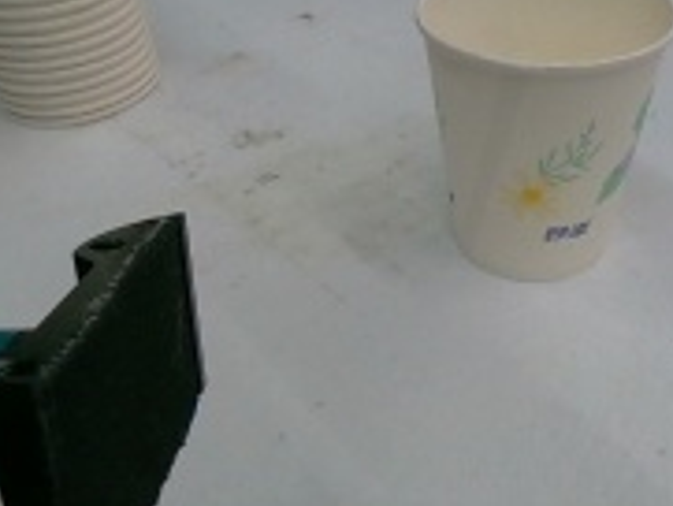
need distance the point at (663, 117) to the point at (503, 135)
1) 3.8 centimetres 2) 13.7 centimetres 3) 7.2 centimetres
2) 13.7 centimetres
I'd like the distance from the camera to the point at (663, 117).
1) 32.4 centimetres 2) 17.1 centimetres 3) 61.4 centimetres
1) 32.4 centimetres
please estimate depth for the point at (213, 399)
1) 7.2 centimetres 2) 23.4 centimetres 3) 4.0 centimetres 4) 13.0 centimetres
2) 23.4 centimetres
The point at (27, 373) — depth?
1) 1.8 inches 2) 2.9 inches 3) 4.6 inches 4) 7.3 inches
2) 2.9 inches
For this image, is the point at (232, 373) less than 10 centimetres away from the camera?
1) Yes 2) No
2) No
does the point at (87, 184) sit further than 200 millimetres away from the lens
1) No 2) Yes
2) Yes
